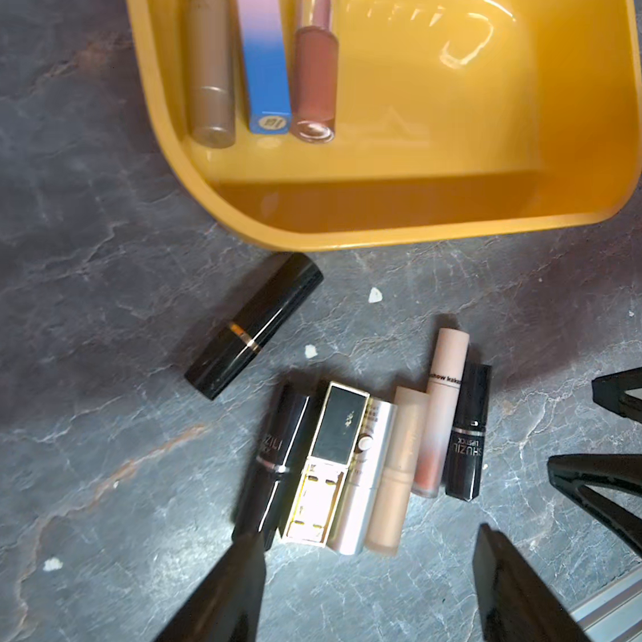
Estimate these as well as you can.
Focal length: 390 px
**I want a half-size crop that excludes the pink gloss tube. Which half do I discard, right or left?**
right

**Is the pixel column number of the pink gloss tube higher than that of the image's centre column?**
yes

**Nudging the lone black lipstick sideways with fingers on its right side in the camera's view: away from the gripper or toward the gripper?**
away from the gripper

